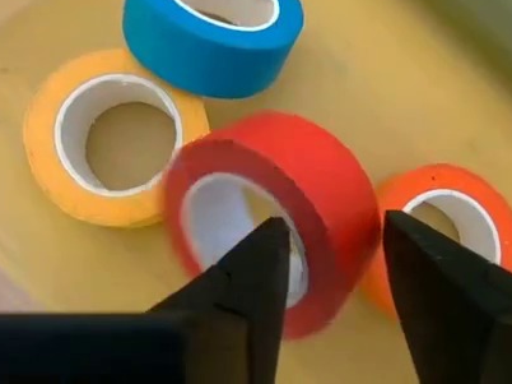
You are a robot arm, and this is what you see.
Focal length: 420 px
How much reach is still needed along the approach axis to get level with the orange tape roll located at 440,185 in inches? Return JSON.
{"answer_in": 1.6}
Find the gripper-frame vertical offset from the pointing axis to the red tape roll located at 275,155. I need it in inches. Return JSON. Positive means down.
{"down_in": -0.9}
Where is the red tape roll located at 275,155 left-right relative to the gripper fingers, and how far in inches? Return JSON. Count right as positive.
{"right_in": -0.6}
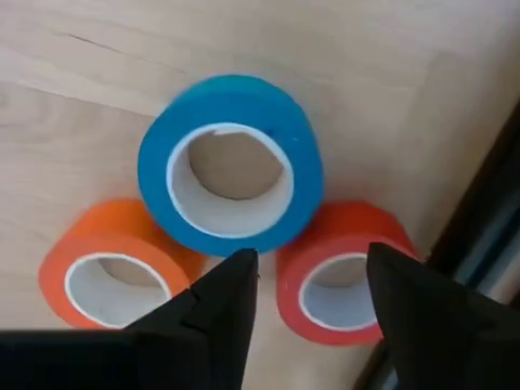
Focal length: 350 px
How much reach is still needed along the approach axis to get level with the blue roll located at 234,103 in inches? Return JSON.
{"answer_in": 0.5}
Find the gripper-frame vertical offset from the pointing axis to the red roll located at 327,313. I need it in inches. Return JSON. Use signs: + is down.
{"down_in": 1.8}
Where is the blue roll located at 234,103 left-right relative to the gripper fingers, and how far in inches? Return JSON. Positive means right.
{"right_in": -0.9}
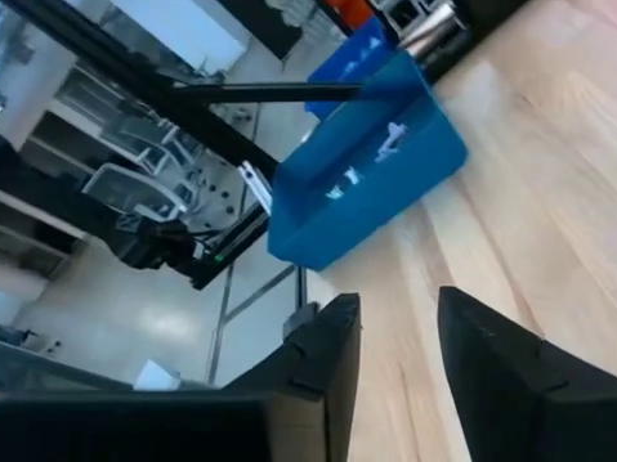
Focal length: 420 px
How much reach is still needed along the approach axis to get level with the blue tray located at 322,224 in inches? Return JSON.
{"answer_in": 13.4}
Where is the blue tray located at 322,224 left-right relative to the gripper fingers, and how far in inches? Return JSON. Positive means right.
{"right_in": -1.9}
